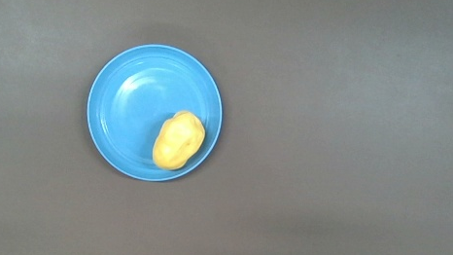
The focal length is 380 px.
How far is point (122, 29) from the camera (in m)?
0.553
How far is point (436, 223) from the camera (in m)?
0.608
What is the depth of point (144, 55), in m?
0.556
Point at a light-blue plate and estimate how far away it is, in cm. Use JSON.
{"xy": [151, 82], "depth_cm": 56.8}
